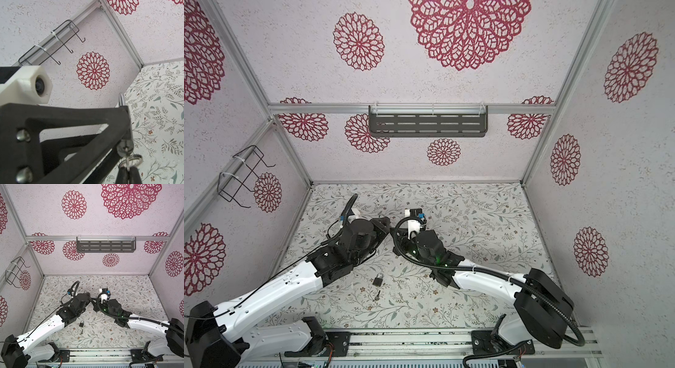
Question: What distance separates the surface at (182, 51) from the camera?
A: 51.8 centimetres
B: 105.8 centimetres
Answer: A

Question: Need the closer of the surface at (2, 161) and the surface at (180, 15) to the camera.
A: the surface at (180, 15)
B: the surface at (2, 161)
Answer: B

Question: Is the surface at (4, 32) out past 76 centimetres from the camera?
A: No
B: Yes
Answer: A

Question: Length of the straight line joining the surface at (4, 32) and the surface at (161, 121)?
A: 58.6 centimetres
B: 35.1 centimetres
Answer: A

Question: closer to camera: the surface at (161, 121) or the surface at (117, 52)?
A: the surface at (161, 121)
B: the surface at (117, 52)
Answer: A

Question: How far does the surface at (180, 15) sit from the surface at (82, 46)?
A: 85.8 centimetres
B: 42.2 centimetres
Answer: B

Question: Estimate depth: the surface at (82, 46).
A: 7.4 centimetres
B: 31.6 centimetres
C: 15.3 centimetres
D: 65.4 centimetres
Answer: D

